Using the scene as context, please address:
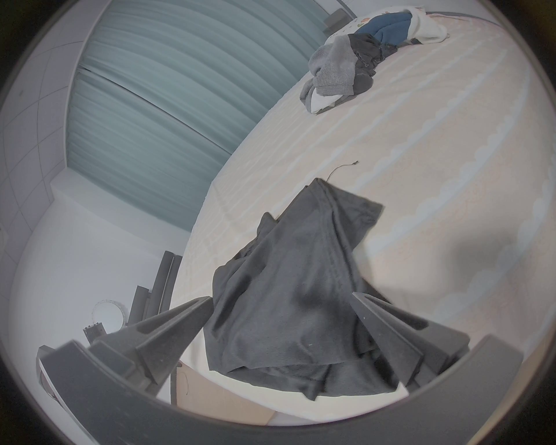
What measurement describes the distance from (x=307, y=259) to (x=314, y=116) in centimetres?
37.5

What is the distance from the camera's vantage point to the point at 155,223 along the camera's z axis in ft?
6.548

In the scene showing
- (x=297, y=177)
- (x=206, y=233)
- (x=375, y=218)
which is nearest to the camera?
(x=375, y=218)

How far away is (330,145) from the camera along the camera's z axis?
0.236 m

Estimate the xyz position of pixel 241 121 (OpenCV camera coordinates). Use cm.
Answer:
(-35.5, -99.5, 128.8)

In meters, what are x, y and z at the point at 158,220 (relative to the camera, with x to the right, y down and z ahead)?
(-1.949, -0.049, 2.067)

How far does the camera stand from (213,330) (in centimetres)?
21.8

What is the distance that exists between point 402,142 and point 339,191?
3.98 inches

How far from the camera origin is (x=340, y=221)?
0.472 feet

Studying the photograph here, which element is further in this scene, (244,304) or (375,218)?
(244,304)

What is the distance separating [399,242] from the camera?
0.107 metres

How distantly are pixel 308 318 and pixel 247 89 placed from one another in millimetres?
1636

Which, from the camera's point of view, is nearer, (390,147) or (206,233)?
(390,147)

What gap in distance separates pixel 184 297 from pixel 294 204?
609mm

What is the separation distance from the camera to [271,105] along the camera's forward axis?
1.203 m

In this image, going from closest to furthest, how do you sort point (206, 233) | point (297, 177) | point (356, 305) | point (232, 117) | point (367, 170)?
point (356, 305), point (367, 170), point (297, 177), point (206, 233), point (232, 117)

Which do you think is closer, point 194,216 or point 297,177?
point 297,177

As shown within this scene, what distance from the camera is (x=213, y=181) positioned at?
1.354 meters

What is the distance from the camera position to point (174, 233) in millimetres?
2172

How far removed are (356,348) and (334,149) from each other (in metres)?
0.258

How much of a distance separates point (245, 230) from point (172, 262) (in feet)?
7.577

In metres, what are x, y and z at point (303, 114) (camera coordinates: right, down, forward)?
(0.082, -0.340, 0.403)

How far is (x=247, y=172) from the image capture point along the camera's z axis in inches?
21.40
